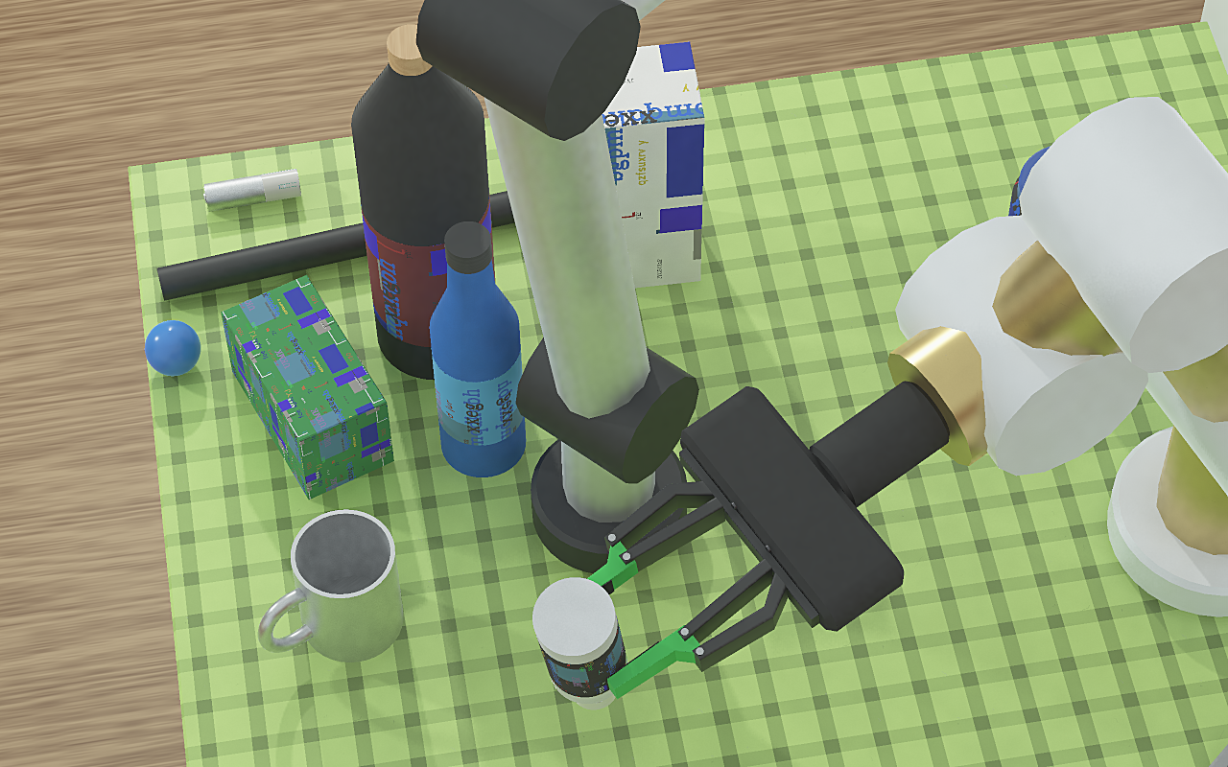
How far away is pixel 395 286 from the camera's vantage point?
2.059 meters

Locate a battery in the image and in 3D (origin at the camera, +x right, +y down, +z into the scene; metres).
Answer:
(252, 190), at (-0.268, -0.143, 2.219)

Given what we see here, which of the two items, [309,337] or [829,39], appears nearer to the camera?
[309,337]

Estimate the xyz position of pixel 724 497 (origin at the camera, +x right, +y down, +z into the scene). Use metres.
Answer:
(0.066, 0.068, 1.785)

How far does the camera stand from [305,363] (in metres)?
2.059

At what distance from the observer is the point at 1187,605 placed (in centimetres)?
201.2

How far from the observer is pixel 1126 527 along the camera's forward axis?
6.630 feet

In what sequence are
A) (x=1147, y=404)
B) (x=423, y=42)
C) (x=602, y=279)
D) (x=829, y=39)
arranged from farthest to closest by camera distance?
(x=829, y=39)
(x=1147, y=404)
(x=602, y=279)
(x=423, y=42)

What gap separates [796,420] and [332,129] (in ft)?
4.155

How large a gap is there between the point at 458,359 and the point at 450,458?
0.130 metres

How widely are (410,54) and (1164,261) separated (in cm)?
52.6

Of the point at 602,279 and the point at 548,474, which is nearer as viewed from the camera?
the point at 602,279

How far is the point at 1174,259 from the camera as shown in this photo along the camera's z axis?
5.381 feet

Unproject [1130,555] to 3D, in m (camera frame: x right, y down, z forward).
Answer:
(0.349, 0.116, 2.019)

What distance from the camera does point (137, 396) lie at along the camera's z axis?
10.045 feet

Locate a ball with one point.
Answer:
[173, 348]

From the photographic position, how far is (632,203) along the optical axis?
2105 mm

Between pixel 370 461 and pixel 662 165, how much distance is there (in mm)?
289

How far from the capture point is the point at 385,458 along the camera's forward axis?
209.0 centimetres
